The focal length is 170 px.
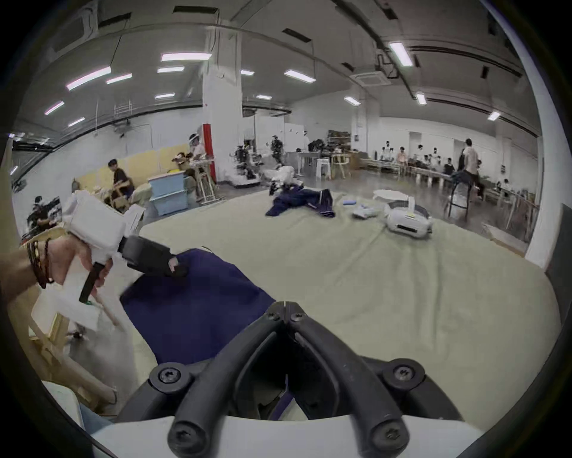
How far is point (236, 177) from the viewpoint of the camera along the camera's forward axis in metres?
3.522

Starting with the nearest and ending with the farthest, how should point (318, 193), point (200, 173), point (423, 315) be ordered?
1. point (423, 315)
2. point (318, 193)
3. point (200, 173)

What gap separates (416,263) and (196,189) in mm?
3308

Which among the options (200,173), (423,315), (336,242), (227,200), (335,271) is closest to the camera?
(423,315)

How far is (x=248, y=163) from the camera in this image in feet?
11.545

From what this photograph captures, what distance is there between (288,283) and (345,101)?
329.58 inches

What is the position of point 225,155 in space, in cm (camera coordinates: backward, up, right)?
(-381.8, 185.4, -152.8)

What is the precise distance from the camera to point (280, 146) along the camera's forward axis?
3861mm

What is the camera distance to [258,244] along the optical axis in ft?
1.701

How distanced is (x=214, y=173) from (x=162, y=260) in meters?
4.338

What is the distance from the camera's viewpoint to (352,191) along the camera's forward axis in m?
3.150

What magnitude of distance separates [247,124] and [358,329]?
5093 millimetres

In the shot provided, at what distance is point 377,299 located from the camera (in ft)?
0.955

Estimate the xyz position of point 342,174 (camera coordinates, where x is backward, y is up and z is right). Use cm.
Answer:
(-449.4, 157.1, 160.2)

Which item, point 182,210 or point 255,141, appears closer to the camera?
point 182,210

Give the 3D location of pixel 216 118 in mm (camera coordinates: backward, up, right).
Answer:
(-3398, 2753, -1728)

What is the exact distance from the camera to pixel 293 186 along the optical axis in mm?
1063

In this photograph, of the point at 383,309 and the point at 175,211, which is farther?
the point at 175,211

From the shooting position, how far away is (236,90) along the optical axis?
3.275 meters

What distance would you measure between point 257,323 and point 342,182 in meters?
4.307

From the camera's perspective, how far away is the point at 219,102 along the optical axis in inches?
127.68

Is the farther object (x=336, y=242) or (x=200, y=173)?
(x=200, y=173)

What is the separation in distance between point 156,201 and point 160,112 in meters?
4.847
